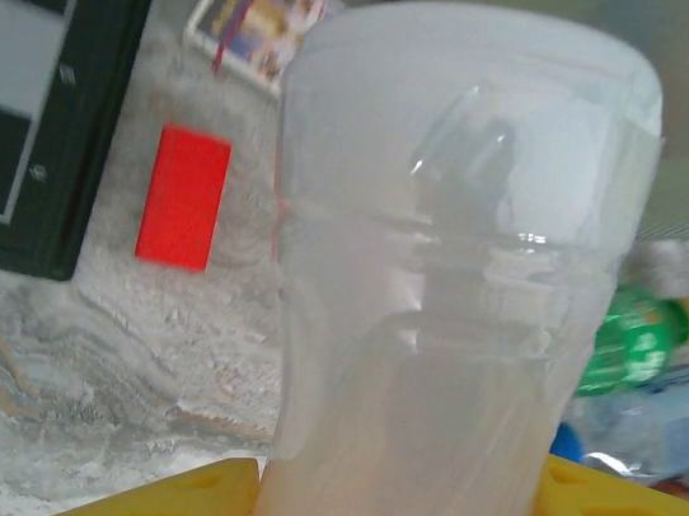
How long is the red block from one end to the other?

~6.0 centimeters.

the red block, width

~2.9 centimeters.

what is distance of the bottle to the camera

~7.5 centimeters.

